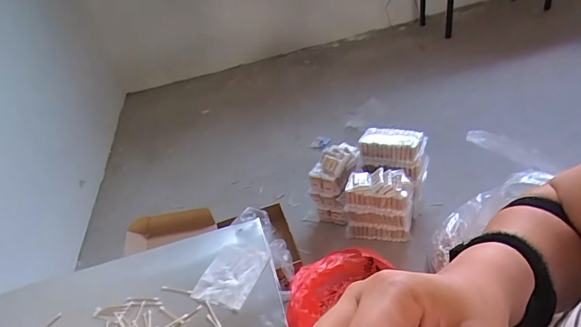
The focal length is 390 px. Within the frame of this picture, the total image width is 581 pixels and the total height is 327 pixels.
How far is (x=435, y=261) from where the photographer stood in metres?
1.15

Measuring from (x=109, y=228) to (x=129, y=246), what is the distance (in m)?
0.47

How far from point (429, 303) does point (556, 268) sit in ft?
0.61

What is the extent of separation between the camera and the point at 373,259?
1.16 meters

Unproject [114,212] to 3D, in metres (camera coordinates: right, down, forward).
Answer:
(-0.826, 0.231, 1.809)

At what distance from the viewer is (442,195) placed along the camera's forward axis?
138.7 centimetres

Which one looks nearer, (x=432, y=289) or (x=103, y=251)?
(x=432, y=289)

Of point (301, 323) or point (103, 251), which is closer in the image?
point (301, 323)

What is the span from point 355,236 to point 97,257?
1.18 m

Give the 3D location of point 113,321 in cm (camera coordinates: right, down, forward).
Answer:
(-34.1, 30.5, 74.5)

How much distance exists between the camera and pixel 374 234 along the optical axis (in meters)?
1.34

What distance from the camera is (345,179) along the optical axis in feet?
4.40

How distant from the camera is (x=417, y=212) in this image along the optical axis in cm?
134.2

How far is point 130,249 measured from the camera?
140.5 cm

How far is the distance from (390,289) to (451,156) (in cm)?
136.6

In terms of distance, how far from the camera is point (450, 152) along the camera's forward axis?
143.9 cm

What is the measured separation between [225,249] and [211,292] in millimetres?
94

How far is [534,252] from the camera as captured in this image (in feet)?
0.89

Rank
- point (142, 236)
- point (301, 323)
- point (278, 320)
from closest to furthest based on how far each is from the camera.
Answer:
point (278, 320), point (301, 323), point (142, 236)

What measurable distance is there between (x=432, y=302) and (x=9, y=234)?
205.2 cm

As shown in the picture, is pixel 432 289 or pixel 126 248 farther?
pixel 126 248

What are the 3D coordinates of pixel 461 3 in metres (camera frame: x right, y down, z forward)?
(0.958, -0.894, 2.162)

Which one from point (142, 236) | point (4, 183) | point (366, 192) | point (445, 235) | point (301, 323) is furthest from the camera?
point (4, 183)
